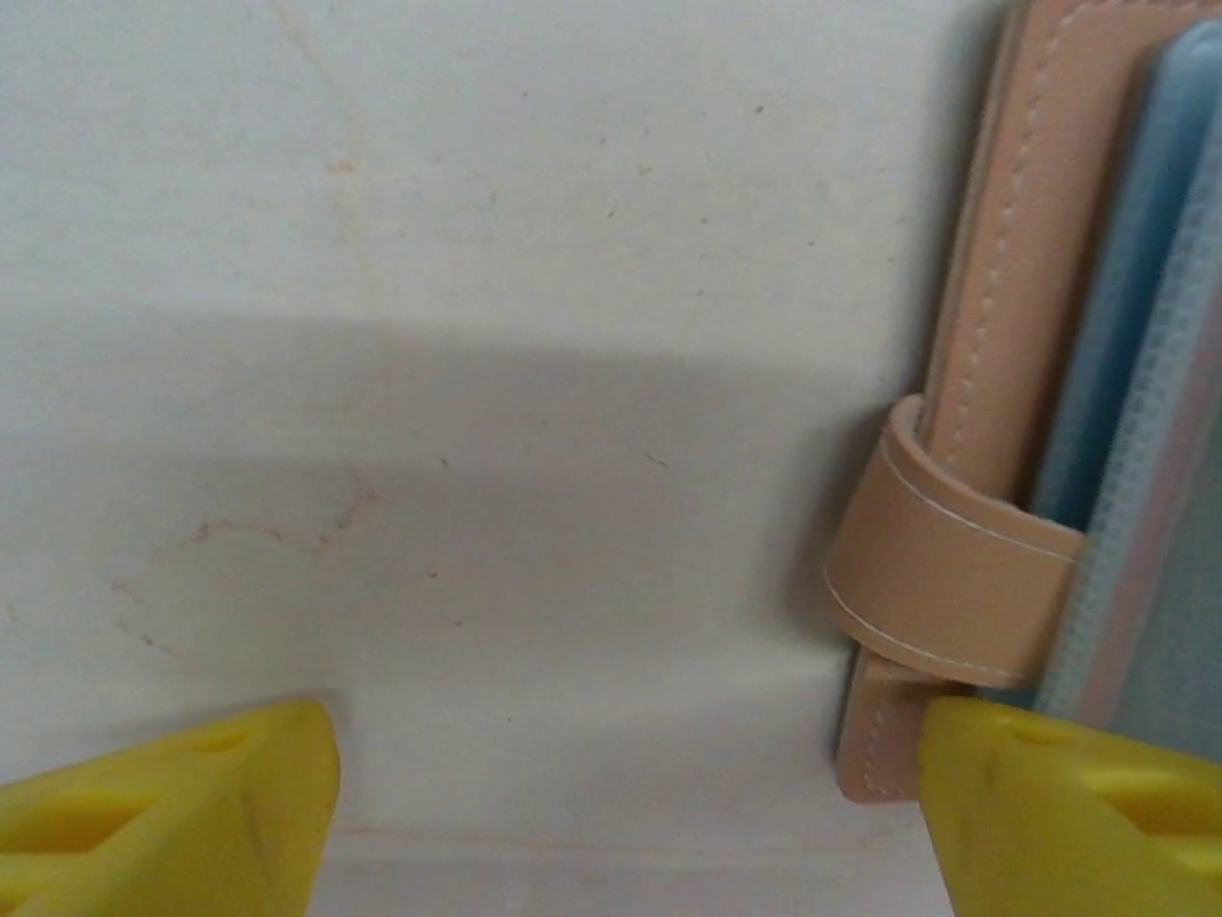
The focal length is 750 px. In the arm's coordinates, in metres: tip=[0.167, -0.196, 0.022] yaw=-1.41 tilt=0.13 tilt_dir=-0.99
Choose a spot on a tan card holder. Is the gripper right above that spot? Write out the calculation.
Tan card holder: pixel (948, 581)
Spot straight below the gripper: (617, 695)
Error right in the picture: about 0.034 m
Error up in the picture: about 0.025 m
Picture right, in the arm's axes = (cos(yaw), sin(yaw)) = (cos(-1.41), sin(-1.41)) = (0.160, -0.987)
Picture up, in the arm's axes = (-sin(yaw), cos(yaw)) = (0.987, 0.160)
Move = error right * picture right + error up * picture up = 0.034 * (0.160, -0.987) + 0.025 * (0.987, 0.160) = (0.030, -0.030) m
New position = tip + move = (0.167, -0.196) + (0.030, -0.030) = (0.197, -0.226) m
Distance to move = sqrt(0.030^2 + (-0.030)^2) = 0.042 m
Lined up (within 0.02 m)? 0.042 >= 0.02, so no
